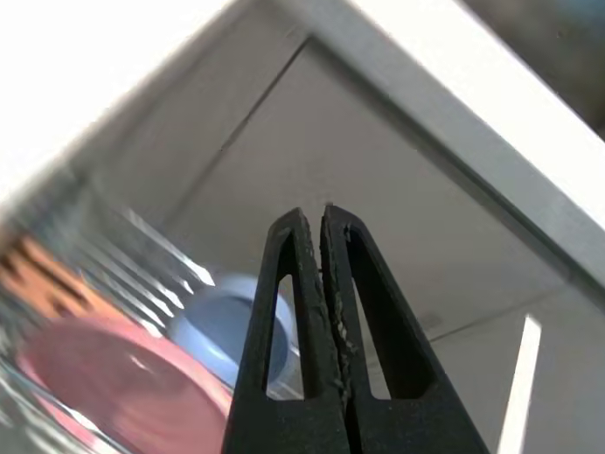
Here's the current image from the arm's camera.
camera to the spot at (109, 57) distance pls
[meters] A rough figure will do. 0.29 m.
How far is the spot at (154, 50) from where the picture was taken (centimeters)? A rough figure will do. Roughly 31 cm.
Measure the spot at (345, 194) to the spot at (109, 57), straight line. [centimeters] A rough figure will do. I'd say 29 cm.
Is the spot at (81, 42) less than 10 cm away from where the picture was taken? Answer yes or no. No
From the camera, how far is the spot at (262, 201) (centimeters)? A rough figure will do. That's 58 cm.
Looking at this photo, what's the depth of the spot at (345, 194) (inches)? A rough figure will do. 21 in, roughly.
